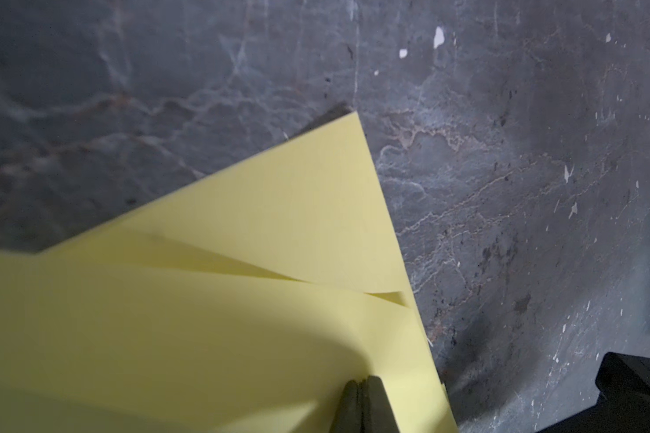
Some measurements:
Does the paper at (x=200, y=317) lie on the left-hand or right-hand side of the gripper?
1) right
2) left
2
